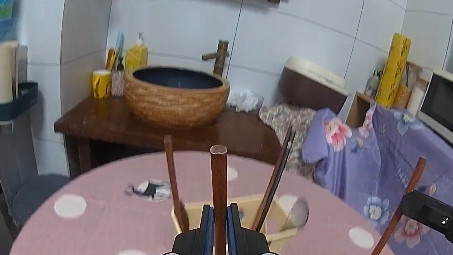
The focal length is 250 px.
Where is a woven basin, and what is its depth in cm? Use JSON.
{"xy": [177, 95], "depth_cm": 71.4}
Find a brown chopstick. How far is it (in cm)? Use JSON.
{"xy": [219, 184], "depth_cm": 12.1}
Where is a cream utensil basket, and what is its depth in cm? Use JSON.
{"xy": [285, 233], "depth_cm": 27.0}
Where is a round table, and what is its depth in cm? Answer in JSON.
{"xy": [90, 241], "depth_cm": 36.7}
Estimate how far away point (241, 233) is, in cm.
9.4
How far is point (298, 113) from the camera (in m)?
0.968
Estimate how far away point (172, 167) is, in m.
0.246
